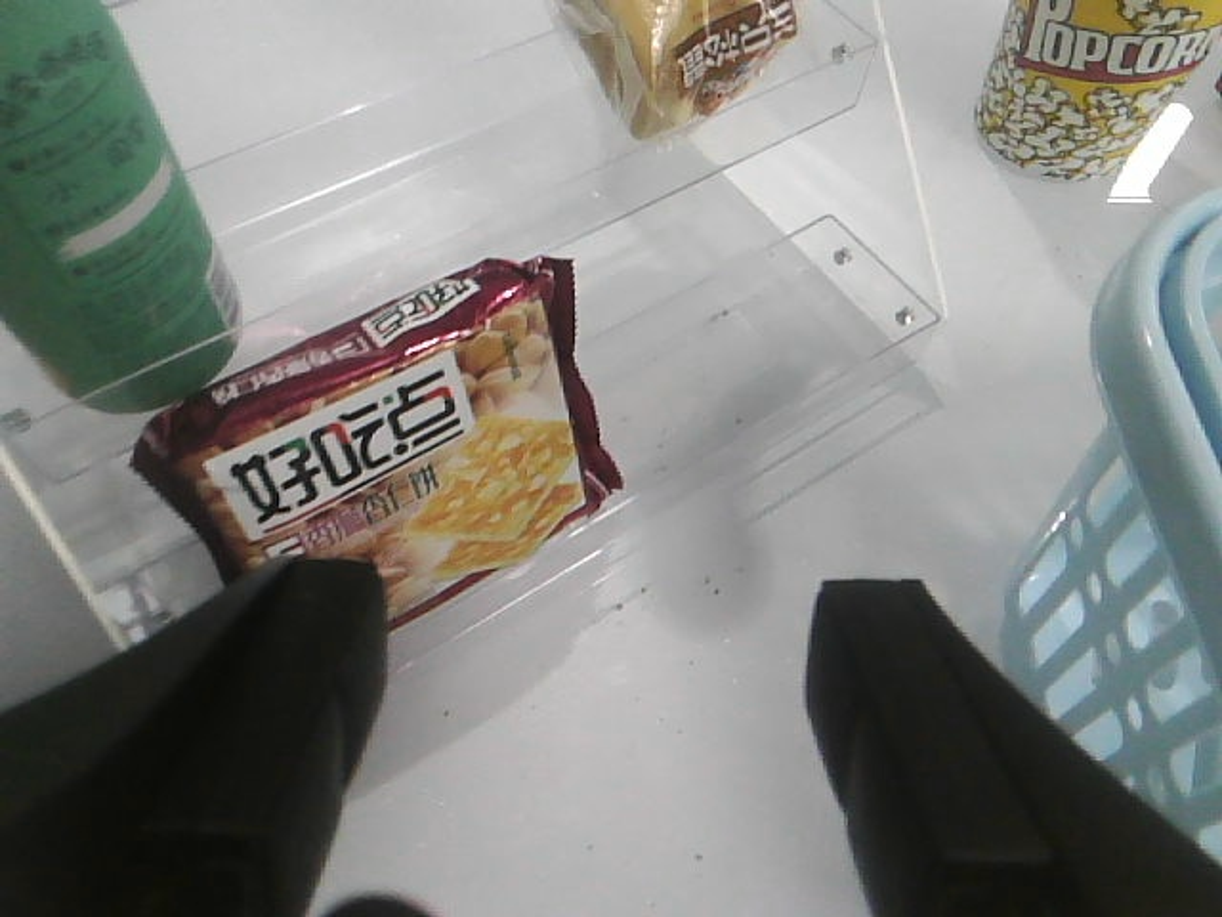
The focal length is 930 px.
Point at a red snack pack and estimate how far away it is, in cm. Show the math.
Position in the image: (417, 440)
Opposite edges: (210, 548), (579, 376)
Size in pixels = sqrt((579 - 210)**2 + (548 - 376)**2) = 407 px
Real size ~ 13.6 cm
Distance = focal length * real size / size in pixels = 930 * 13.6 / 407 = 31.1 cm
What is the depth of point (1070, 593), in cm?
31.3
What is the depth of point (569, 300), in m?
0.323
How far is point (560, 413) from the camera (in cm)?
34.7
